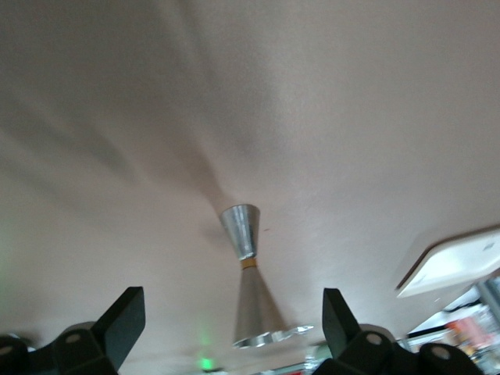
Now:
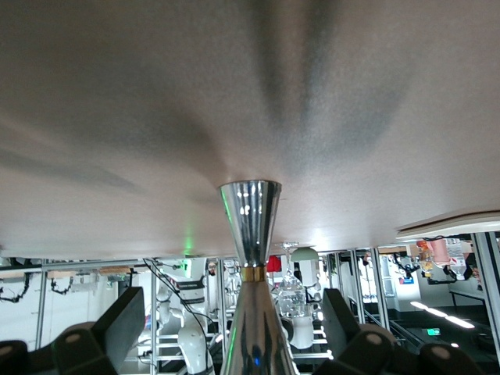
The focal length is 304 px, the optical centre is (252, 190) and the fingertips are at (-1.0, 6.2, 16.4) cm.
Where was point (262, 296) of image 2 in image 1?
[258, 279]
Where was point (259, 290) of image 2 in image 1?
[256, 274]
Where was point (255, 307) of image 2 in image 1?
[255, 293]
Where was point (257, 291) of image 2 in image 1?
[254, 276]
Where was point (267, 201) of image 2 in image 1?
[252, 218]
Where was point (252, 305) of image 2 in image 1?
[252, 292]
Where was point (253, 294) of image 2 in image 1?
[252, 280]
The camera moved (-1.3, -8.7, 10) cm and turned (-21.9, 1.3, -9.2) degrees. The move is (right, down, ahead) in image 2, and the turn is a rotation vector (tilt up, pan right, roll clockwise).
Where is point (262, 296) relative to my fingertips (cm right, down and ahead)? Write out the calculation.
Match in image 1: (258, 279)
Lens distortion: small
With the camera's turn undone = (258, 279) rotated by (21.9, -1.3, 9.2) degrees = (246, 160)
Shift in y = 160 - 296 = -136 px
Pixels from centre = 160 - 190 = -30 px
Depth = (focal length · move down - pixels from centre · move ahead) / shift = (304 · (-8.7) - (-30) · 10) / (-136) = (-2644.8 - (-300)) / (-136) = -2344.8 / (-136) = 17.2 cm
Right of the camera = (x - centre x) · depth / focal length = (262 - 252) · 17.2 / 304 = 0.6 cm
Down from the camera = (y - centre y) · depth / focal length = (296 - 190) · 17.2 / 304 = 6.0 cm
From the fingertips = (right, down, depth) - fingertips = (0.6, 6.0, 17.2) - (-1.0, 6.2, 16.4) = (1.6, -0.2, 0.8) cm
Would closing now pinch that exact spot? maybe
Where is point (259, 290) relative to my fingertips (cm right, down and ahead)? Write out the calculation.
Match in image 1: (256, 274)
Lens distortion: small
With the camera's turn undone = (256, 274) rotated by (21.9, -1.3, 9.2) degrees = (245, 155)
Shift in y = 155 - 290 = -135 px
Pixels from centre = 155 - 190 = -35 px
Depth = (focal length · move down - pixels from centre · move ahead) / shift = (304 · (-8.7) - (-35) · 10) / (-135) = (-2644.8 - (-350)) / (-135) = -2294.8 / (-135) = 17.0 cm
Right of the camera = (x - centre x) · depth / focal length = (259 - 252) · 17.0 / 304 = 0.4 cm
Down from the camera = (y - centre y) · depth / focal length = (290 - 190) · 17.0 / 304 = 5.6 cm
From the fingertips = (right, down, depth) - fingertips = (0.4, 5.6, 17.0) - (-1.0, 6.2, 16.4) = (1.4, -0.6, 0.6) cm
Would closing now pinch that exact spot? maybe
